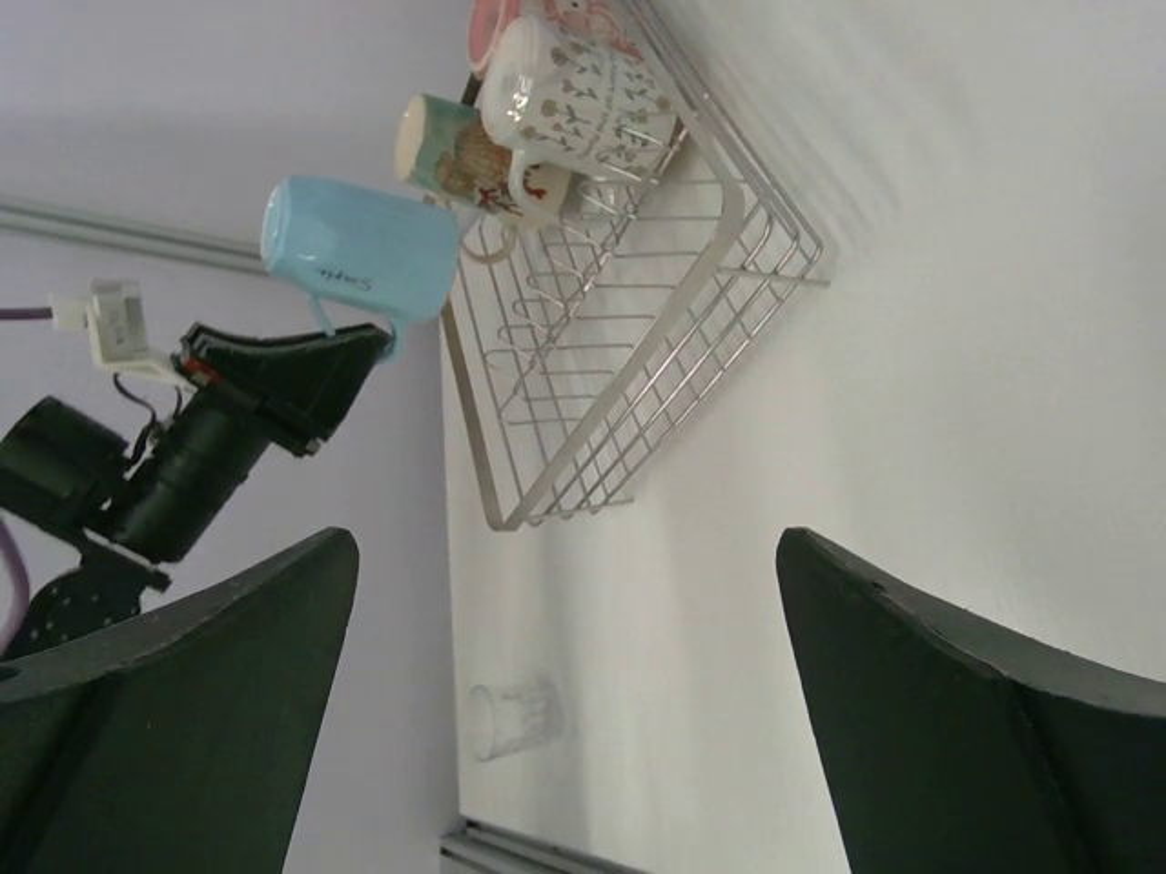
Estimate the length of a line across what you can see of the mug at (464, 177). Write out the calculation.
Real size ≈ 14.7 cm
Opposite edges: (399, 134), (539, 227)
Apparent size = √((539 − 399)² + (227 − 134)²) = 168 px
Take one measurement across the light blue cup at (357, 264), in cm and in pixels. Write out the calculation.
Real size ≈ 11.8 cm
Opposite edges: (261, 238), (449, 290)
Apparent size = √((449 − 261)² + (290 − 238)²) = 195 px
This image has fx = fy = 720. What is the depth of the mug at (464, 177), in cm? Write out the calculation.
Depth = focal length × real size / apparent size = 720 × 14.7 / 168 = 63.0 cm
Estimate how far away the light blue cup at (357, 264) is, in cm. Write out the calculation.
Depth = focal length × real size / apparent size = 720 × 11.8 / 195 = 43.6 cm
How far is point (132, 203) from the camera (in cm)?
83.0
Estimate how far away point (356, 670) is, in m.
0.868
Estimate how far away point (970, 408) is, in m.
0.344
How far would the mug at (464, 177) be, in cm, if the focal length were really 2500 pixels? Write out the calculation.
Depth = focal length × real size / apparent size = 2500 × 14.7 / 168 = 218.8 cm
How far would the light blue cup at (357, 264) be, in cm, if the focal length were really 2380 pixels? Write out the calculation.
Depth = focal length × real size / apparent size = 2380 × 11.8 / 195 = 144.0 cm
